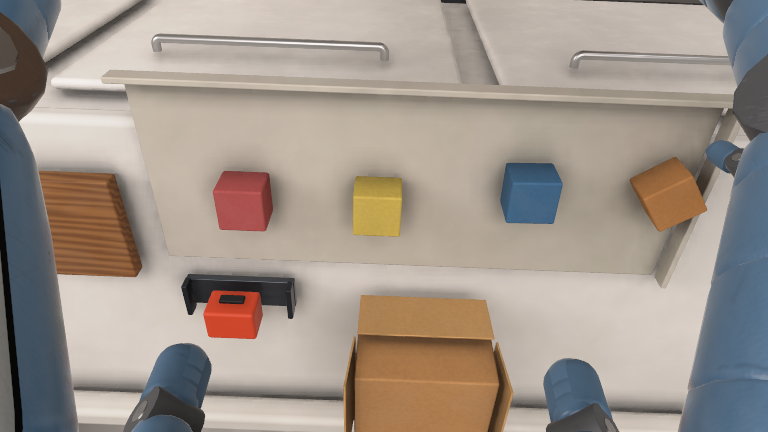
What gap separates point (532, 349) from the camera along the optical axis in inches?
34.84

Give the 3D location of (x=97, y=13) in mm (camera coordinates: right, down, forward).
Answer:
(-553, -391, 1030)

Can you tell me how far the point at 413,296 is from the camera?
821mm

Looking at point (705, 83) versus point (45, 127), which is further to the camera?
point (705, 83)

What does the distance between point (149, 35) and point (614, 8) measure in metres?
0.972

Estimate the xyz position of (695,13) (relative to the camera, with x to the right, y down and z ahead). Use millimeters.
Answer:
(689, -448, 1179)

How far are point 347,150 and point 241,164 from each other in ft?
0.451

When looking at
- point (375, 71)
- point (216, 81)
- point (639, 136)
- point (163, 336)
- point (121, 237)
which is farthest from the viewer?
point (163, 336)

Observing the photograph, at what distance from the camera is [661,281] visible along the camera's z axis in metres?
0.748

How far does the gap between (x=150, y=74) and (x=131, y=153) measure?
0.133 metres

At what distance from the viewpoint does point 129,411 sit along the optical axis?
91.3cm

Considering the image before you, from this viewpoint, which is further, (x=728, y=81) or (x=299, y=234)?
(x=728, y=81)

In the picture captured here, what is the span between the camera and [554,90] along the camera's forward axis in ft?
1.963

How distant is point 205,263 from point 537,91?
0.522 metres

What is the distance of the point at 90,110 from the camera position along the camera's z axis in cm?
67.5

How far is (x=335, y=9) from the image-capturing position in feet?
3.639

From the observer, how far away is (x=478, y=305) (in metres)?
0.754

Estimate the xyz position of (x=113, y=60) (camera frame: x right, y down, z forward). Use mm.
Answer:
(-420, -242, 829)

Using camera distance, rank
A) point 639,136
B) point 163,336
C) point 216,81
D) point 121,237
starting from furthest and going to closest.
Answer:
1. point 163,336
2. point 121,237
3. point 639,136
4. point 216,81

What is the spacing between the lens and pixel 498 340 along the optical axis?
874 millimetres

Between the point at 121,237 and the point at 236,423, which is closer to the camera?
the point at 121,237

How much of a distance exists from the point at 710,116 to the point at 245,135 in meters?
0.554

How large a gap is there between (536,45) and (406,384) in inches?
25.34
